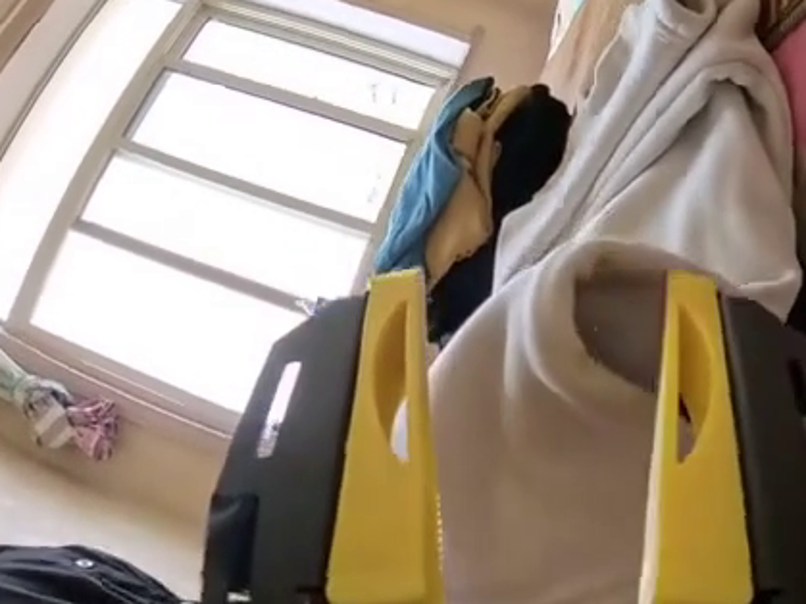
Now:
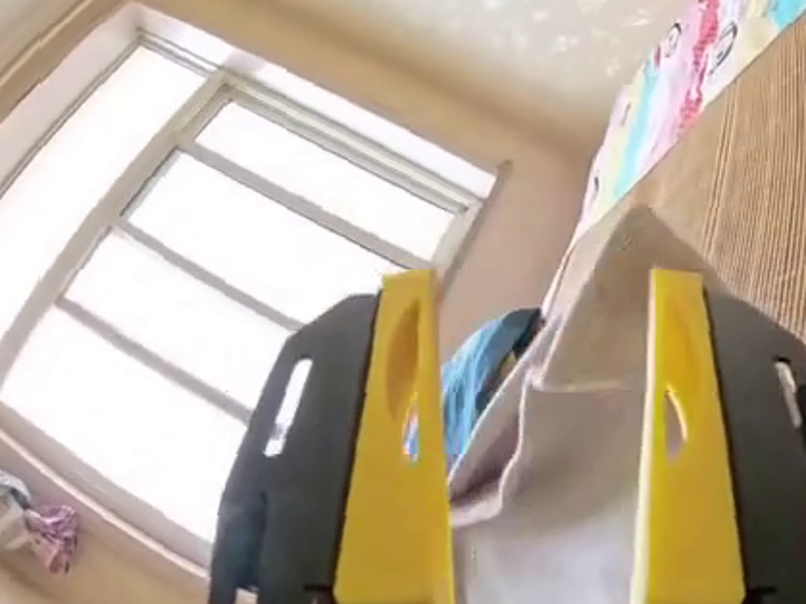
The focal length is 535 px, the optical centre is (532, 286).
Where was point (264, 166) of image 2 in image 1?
[250, 70]
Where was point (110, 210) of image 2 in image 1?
[112, 136]
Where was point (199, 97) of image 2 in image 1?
[179, 20]
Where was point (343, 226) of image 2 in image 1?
[331, 110]
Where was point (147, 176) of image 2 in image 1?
[141, 98]
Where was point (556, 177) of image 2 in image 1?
[527, 36]
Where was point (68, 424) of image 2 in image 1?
[97, 333]
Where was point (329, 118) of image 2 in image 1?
[306, 16]
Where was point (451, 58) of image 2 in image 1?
out of view
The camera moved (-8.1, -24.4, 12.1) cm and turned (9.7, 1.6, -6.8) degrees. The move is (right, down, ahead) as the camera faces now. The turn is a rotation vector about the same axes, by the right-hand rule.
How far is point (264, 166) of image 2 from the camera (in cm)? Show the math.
Same point in image 1: (250, 70)
Lens distortion: too large to triangulate
Estimated depth ≈ 218.1 cm
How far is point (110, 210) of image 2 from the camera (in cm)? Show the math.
Same point in image 1: (112, 136)
Lens distortion: too large to triangulate
Estimated depth ≈ 183.9 cm
